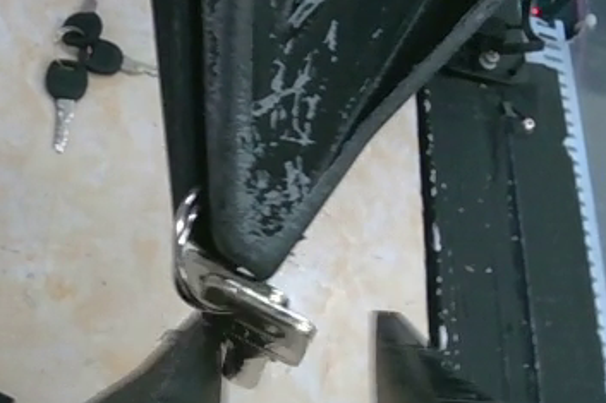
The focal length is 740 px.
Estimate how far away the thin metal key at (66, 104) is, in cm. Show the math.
Physical size ≈ 4.9 cm
Edges: (66, 60), (66, 146)
Apparent size = 146 - 60 = 86 px
Depth = focal length × physical size / apparent size = 740 × 4.9 / 86 = 42.2 cm
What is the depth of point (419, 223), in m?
0.457
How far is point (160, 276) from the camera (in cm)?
38.6
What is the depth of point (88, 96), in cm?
40.8
